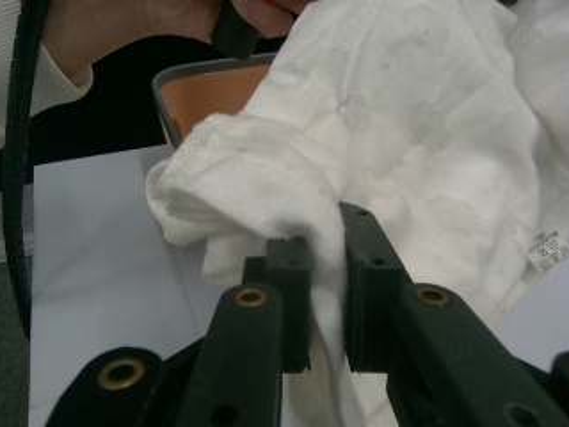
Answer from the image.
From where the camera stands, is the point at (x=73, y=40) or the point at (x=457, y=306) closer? the point at (x=457, y=306)
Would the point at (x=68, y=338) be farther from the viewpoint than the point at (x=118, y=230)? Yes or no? no
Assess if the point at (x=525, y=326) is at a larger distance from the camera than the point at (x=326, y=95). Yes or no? yes
